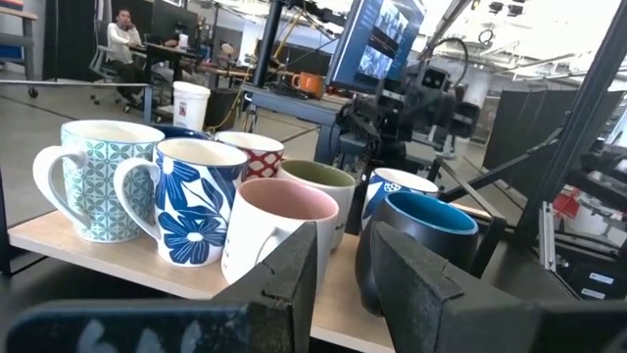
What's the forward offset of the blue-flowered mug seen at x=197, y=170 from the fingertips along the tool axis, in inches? 5.7
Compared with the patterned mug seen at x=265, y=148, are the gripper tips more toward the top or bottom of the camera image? Bottom.
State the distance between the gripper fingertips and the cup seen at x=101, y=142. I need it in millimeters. 244
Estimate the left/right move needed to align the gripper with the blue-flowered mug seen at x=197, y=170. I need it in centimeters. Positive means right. -10.6
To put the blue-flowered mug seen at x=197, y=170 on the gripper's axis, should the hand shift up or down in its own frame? down
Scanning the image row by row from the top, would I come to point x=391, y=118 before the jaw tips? Yep.
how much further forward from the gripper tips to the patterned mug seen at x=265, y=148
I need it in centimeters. 25.5
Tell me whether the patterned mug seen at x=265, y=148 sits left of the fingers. Yep.
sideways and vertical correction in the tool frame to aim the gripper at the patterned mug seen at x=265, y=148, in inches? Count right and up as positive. (-2.7, -1.4)
